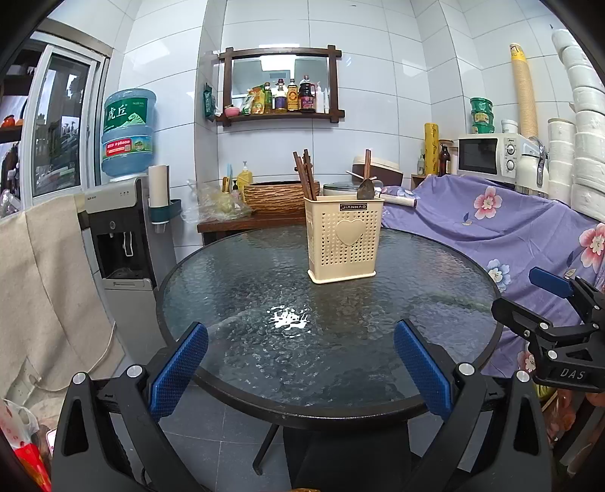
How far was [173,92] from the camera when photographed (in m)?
0.787

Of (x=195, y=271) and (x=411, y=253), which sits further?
(x=411, y=253)

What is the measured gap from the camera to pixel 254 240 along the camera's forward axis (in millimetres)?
722

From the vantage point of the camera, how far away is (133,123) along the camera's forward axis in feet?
2.122

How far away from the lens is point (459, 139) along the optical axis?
989 mm

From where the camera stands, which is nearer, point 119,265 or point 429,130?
point 119,265

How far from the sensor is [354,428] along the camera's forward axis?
0.572 ft

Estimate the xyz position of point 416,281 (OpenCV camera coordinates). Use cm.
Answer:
(23.6, 5.6, 43.6)

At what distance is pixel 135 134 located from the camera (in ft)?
2.204

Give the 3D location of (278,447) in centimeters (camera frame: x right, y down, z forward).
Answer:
(-9.4, 75.5, 67.2)

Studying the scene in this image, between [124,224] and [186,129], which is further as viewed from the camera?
[186,129]

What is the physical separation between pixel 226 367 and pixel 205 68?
1.346 m

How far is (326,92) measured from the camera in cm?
120.0

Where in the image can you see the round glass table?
[435,273]

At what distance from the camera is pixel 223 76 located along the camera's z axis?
1092 millimetres

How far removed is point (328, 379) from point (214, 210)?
3.200ft

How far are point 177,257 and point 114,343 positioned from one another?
1.929 ft

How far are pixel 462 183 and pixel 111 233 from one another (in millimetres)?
1653
